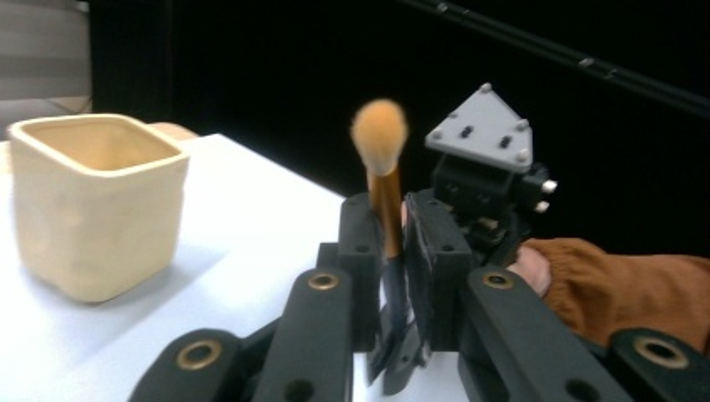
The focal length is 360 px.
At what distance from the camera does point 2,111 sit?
61.55 inches

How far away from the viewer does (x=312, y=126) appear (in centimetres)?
118.3

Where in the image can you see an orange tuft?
(379, 133)

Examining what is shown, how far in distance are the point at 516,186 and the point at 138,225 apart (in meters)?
0.246

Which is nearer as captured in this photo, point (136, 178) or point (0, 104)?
point (136, 178)

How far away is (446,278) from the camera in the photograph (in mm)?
75

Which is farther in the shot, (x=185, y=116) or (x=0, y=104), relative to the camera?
(x=0, y=104)

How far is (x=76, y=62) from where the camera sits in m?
1.442

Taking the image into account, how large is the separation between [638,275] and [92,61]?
4.769 ft

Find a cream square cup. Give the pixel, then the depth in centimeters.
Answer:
[91, 205], 21.8 centimeters

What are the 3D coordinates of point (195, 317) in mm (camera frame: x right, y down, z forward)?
(-124, 90, 280)

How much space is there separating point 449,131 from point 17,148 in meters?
0.256

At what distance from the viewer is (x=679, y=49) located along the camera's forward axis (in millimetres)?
836

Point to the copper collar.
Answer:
(385, 208)

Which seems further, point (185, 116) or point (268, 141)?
point (185, 116)

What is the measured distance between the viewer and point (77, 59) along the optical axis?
1444mm

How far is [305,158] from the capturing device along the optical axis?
1.224 metres

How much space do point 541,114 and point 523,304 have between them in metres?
1.049

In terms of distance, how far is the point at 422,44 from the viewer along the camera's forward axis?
100.1 cm

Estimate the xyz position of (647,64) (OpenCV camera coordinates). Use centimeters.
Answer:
(69.9, -32.8, 86.4)
